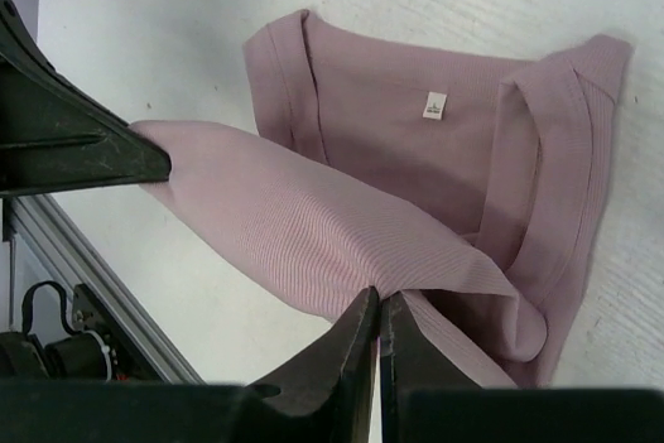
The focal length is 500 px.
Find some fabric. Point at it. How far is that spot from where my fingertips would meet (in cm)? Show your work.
Where the fingertips would meet: at (380, 301), depth ~ 14.9 cm
Fabric: at (467, 212), depth ~ 28.0 cm
Forward = object depth - fingertip depth = 28.0 - 14.9 = 13.1 cm
Right of the fingertips ~ 4.4 cm
Down from the fingertips ~ -3.5 cm
Distance = sqrt(forward**2 + right**2 + down**2) = sqrt(13.1**2 + 4.4**2 + (-3.5)**2) = 14.3 cm
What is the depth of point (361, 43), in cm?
30.5
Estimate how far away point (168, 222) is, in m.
0.47
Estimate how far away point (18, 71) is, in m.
0.23
